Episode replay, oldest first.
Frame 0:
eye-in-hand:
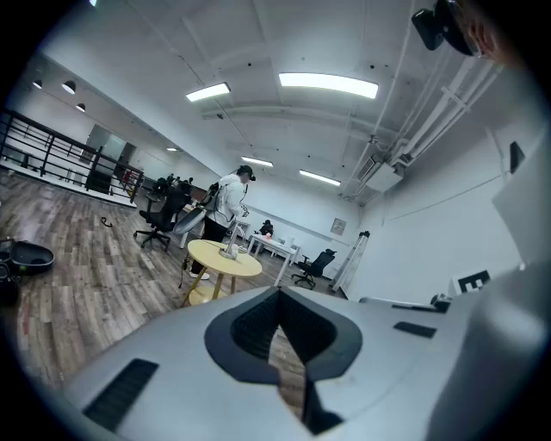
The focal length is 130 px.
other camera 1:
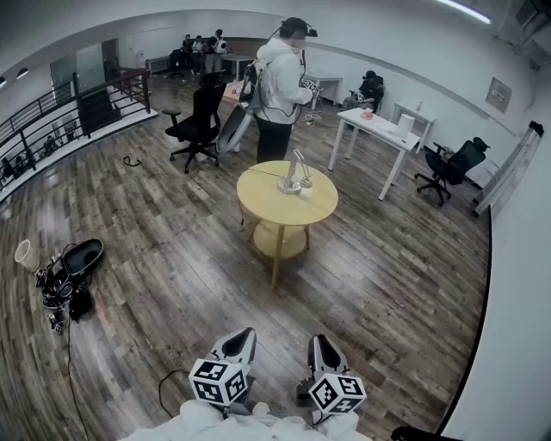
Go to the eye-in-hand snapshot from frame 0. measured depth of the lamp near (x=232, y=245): 0.99 m
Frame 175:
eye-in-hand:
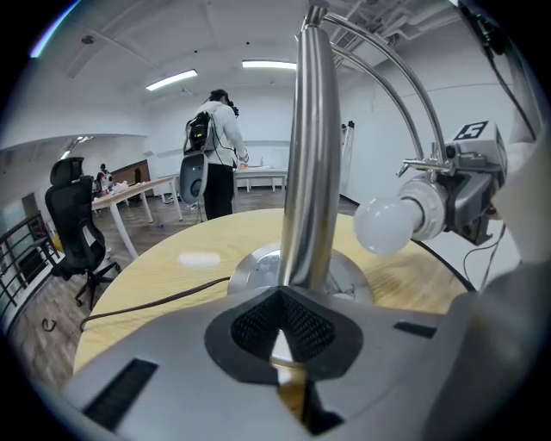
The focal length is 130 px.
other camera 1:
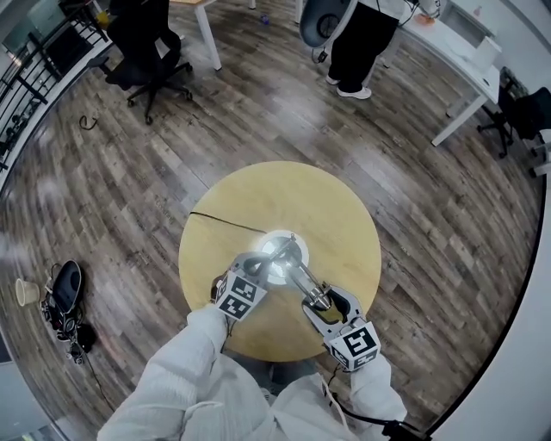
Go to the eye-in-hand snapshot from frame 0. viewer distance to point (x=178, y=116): 2.64 m
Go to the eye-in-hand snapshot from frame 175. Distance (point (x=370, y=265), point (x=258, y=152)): 4.09 m
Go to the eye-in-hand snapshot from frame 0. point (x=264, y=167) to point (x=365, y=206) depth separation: 1.17 m
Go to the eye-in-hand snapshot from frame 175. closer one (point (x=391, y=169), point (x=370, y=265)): point (x=370, y=265)
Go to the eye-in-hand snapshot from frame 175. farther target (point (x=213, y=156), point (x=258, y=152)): point (x=258, y=152)
